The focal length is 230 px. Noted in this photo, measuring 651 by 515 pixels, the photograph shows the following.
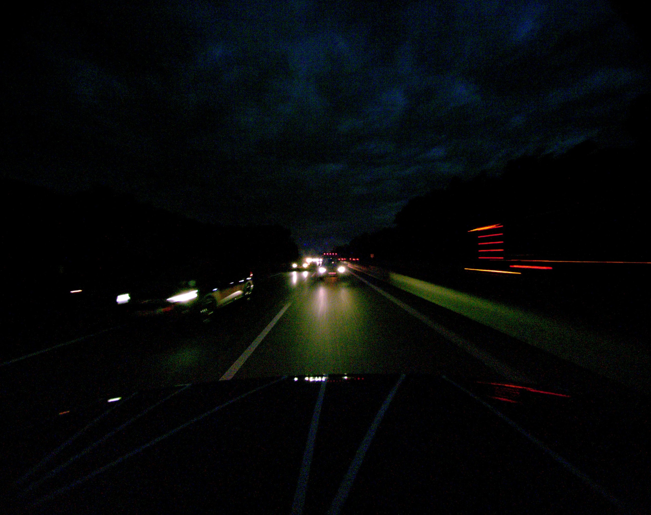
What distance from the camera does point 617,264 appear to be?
405 inches

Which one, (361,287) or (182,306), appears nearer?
(182,306)

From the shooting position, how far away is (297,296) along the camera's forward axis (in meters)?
9.97

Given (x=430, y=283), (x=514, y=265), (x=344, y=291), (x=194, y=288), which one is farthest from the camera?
(x=514, y=265)

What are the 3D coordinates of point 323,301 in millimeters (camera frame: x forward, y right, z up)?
(8744, -122, -1577)

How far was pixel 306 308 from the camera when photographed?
24.8 feet

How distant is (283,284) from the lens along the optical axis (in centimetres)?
1485

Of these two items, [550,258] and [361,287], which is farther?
[550,258]

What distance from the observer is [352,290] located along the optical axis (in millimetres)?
11289

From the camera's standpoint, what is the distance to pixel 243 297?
7932 mm

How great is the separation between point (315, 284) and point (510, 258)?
14.1m

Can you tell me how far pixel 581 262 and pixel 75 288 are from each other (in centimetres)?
2312

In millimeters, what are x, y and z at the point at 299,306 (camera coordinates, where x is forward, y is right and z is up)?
(7926, -954, -1595)

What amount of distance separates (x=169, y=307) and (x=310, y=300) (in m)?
5.05

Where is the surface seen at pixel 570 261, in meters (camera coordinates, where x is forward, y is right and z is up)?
(12.28, 13.10, -0.09)

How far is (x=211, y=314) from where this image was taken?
5.73m

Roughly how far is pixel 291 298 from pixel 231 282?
3.06 metres

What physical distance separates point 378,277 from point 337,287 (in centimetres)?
418

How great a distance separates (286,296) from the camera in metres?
9.99

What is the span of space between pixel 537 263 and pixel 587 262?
5.21 meters

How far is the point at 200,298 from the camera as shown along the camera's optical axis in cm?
529

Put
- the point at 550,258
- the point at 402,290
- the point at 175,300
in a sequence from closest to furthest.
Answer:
the point at 175,300 < the point at 402,290 < the point at 550,258

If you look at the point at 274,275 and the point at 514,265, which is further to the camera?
the point at 274,275
